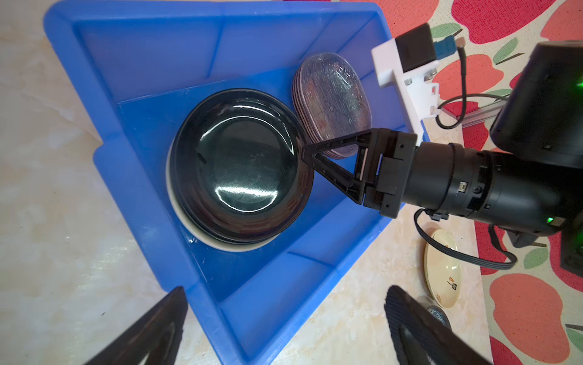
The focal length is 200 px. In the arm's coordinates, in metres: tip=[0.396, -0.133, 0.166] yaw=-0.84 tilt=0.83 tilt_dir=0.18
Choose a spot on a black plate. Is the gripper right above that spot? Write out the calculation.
Black plate: at (241, 178)
Going straight down, the gripper lands at: (215, 257)
Error right in the picture ≈ 0.014 m
Error up in the picture ≈ 0.076 m
Picture right, in the arm's axes = (cos(yaw), sin(yaw)) = (cos(-0.84), sin(-0.84)) = (0.667, -0.745)
Picture up, in the arm's axes = (-sin(yaw), cos(yaw)) = (0.745, 0.667)
Move = error right × picture right + error up × picture up = 0.014 × (0.667, -0.745) + 0.076 × (0.745, 0.667) = (0.066, 0.040) m
Target = tip + move = (0.396, -0.133) + (0.066, 0.040) = (0.462, -0.093) m
Length of the move = √(0.066² + 0.040²) = 0.077 m
Lined up (within 0.02 m)? 0.077 ≥ 0.02, so no
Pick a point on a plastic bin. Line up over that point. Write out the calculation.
Plastic bin: at (148, 56)
Going straight down, the gripper lands at: (215, 257)
Error right in the picture ≈ -0.075 m
Error up in the picture ≈ 0.155 m
Picture right, in the arm's axes = (cos(yaw), sin(yaw)) = (cos(-0.84), sin(-0.84)) = (0.667, -0.745)
Picture up, in the arm's axes = (-sin(yaw), cos(yaw)) = (0.745, 0.667)
Move = error right × picture right + error up × picture up = -0.075 × (0.667, -0.745) + 0.155 × (0.745, 0.667) = (0.065, 0.159) m
Target = tip + move = (0.396, -0.133) + (0.065, 0.159) = (0.461, 0.026) m
Length of the move = √(0.065² + 0.159²) = 0.172 m
Lined up before moving (within 0.02 m)? 0.172 ≥ 0.02, so no
